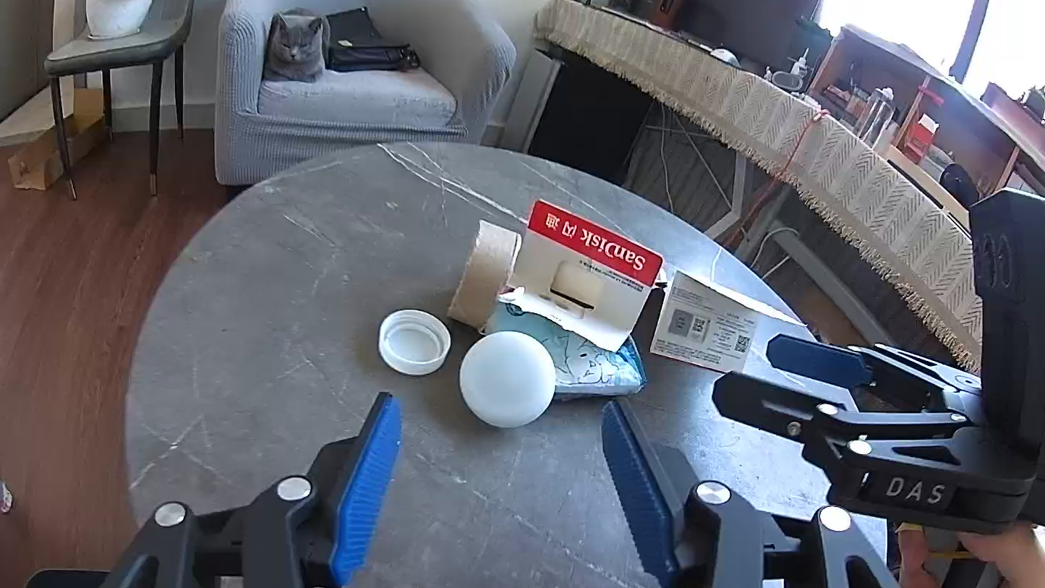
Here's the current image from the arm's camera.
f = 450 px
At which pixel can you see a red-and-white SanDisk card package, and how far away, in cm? (588, 275), 23 cm
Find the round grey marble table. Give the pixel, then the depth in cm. (302, 333), 18 cm
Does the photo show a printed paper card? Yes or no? yes
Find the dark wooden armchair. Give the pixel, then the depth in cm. There isn't a dark wooden armchair in this view.
